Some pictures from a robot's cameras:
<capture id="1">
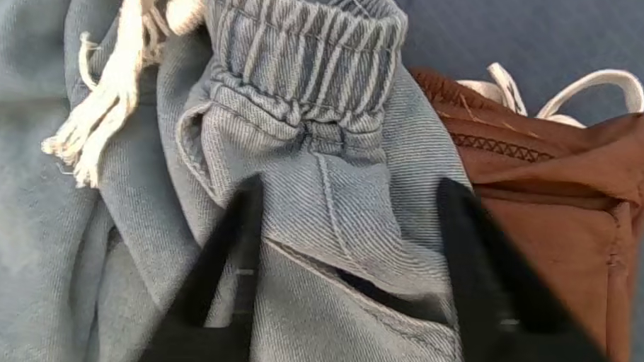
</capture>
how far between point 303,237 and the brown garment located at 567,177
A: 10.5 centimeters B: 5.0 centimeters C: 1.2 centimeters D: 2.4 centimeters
A
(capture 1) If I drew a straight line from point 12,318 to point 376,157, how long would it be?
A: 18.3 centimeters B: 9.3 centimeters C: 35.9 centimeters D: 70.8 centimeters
A
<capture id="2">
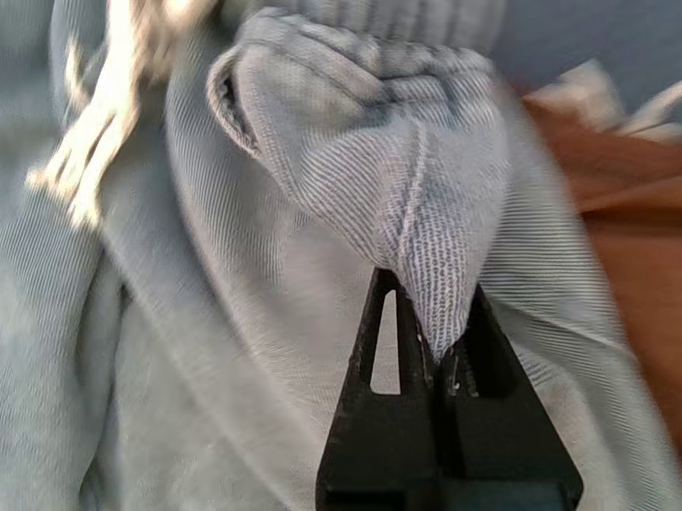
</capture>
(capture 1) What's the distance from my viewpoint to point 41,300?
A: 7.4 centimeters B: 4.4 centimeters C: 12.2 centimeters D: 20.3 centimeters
D
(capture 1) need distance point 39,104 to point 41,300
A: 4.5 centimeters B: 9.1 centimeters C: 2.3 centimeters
B
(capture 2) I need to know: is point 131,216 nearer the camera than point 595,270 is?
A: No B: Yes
A
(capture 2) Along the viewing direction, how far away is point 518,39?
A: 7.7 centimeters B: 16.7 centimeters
B
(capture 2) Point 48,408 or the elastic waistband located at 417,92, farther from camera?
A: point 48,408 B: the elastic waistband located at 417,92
A
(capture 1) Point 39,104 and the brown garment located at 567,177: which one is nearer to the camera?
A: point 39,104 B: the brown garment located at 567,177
B
